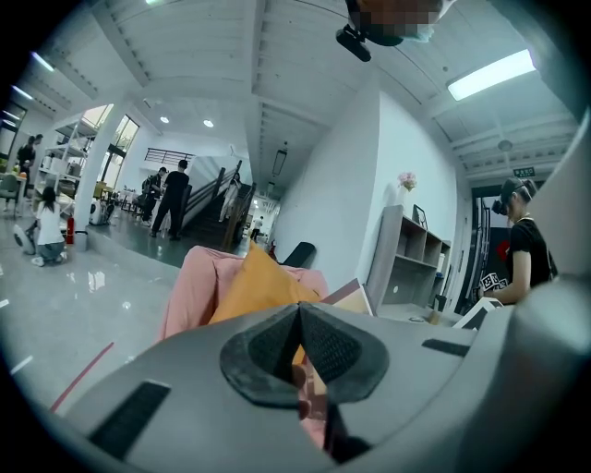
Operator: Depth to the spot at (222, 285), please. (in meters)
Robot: 0.506
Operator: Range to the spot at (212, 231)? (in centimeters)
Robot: 358.3
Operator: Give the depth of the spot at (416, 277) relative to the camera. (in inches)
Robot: 40.2
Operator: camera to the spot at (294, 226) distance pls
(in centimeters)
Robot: 264.1
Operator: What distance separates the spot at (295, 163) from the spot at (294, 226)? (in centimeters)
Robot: 170.5
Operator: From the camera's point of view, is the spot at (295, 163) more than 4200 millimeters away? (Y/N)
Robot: N.
